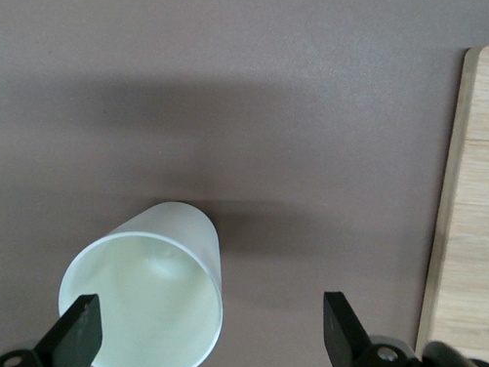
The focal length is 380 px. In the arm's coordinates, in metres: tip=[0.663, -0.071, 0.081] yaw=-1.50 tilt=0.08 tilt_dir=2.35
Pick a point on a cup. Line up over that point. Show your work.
Cup: pixel (152, 271)
Where the gripper would land: (214, 286)
Offset right in the picture: about -0.048 m
Offset up in the picture: about -0.026 m, after correcting for the viewing angle (in raw pixels, the point is above the landing spot)
Picture right, in the arm's axes = (cos(yaw), sin(yaw)) = (cos(-1.50), sin(-1.50)) = (0.071, -0.997)
Picture up, in the arm's axes = (-sin(yaw), cos(yaw)) = (0.997, 0.071)
Move = offset right * picture right + offset up * picture up = -0.048 * (0.071, -0.997) + (-0.026) * (0.997, 0.071) = (-0.029, 0.046) m
Goal = tip + move = (0.663, -0.071) + (-0.029, 0.046) = (0.634, -0.025) m
Distance to move = sqrt((-0.029)^2 + 0.046^2) = 0.054 m
Already lined up (within 0.02 m)? 0.054 >= 0.02, so no
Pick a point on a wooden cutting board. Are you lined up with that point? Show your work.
Wooden cutting board: pixel (486, 278)
Where the gripper would land: (214, 286)
Offset right in the picture: about 0.158 m
Offset up in the picture: about -0.023 m, after correcting for the viewing angle (in raw pixels, the point is above the landing spot)
Picture right, in the arm's axes = (cos(yaw), sin(yaw)) = (cos(-1.50), sin(-1.50)) = (0.071, -0.997)
Picture up, in the arm's axes = (-sin(yaw), cos(yaw)) = (0.997, 0.071)
Move = offset right * picture right + offset up * picture up = 0.158 * (0.071, -0.997) + (-0.023) * (0.997, 0.071) = (-0.012, -0.159) m
Goal = tip + move = (0.663, -0.071) + (-0.012, -0.159) = (0.651, -0.230) m
Distance to move = sqrt((-0.012)^2 + (-0.159)^2) = 0.159 m
Lined up (within 0.02 m)? 0.159 >= 0.02, so no
